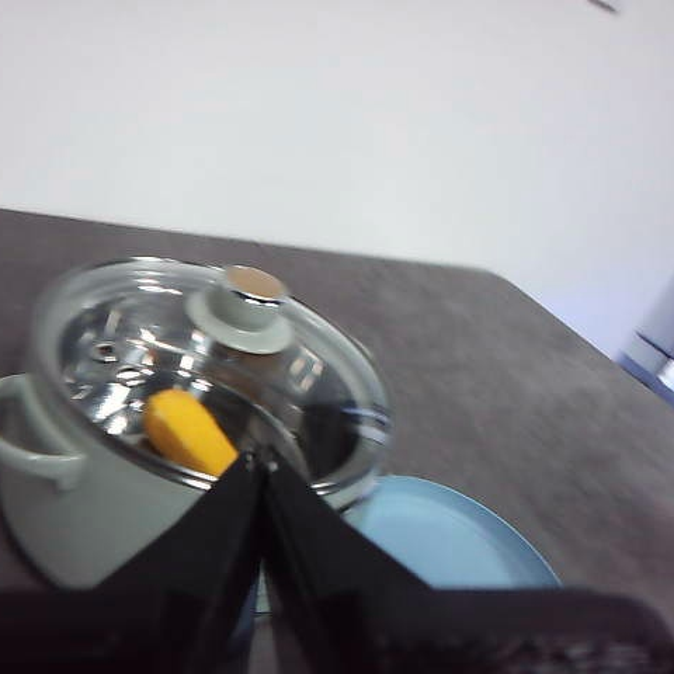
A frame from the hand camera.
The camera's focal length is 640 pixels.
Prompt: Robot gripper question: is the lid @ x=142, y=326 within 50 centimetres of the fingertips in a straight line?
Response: Yes.

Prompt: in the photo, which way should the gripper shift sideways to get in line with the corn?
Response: Left.

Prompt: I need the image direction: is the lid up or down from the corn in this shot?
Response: Up.

